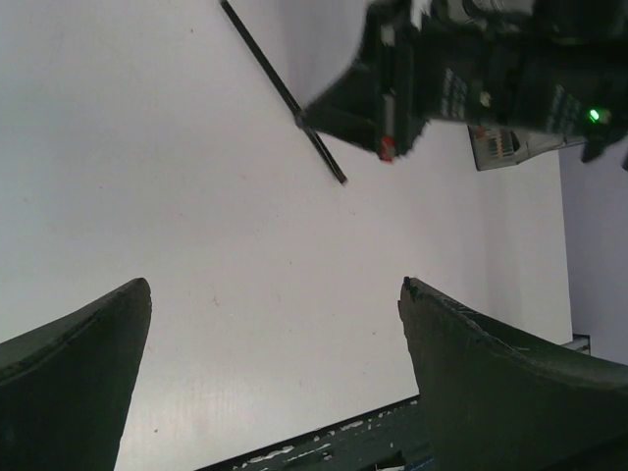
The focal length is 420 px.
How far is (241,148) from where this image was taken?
311mm

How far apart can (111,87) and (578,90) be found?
261 millimetres

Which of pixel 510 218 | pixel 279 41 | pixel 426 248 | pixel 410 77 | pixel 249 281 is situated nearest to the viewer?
pixel 410 77

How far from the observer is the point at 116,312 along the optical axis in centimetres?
11.2

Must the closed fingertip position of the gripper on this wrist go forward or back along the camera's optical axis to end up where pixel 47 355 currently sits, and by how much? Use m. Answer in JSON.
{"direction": "back", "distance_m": 0.070}

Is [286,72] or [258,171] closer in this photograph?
[258,171]

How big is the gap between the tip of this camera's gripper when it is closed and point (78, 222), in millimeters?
147

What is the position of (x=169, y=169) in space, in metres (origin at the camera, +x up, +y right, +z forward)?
(0.044, -0.096, 0.270)

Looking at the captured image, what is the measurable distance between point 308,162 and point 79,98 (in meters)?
0.180

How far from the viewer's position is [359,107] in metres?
0.308

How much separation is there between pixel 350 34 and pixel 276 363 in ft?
1.018

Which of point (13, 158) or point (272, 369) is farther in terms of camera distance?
point (272, 369)

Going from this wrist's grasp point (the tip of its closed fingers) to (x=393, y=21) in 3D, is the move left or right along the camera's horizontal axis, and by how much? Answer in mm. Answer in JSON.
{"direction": "right", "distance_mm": 59}

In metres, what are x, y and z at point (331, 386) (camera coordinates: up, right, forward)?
(-0.126, 0.013, 0.355)

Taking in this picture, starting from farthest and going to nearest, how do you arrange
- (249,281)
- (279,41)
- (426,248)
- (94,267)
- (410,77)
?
(426,248), (279,41), (249,281), (410,77), (94,267)

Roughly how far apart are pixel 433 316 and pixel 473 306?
44.4 cm

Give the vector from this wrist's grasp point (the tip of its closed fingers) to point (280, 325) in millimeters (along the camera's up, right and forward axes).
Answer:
(-51, -12, 174)

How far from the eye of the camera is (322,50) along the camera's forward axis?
38.0cm

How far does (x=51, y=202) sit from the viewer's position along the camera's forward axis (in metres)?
0.220

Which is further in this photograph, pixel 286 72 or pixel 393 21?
pixel 286 72

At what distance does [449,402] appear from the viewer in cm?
10.9

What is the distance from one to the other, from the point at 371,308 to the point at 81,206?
0.865 ft

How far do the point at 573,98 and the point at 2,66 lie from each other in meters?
0.301

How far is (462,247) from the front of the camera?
0.519m

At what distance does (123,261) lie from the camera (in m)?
0.245

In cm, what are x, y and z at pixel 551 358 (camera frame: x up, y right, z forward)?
(-2.3, 4.3, 8.1)

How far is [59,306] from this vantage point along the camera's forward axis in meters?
0.219
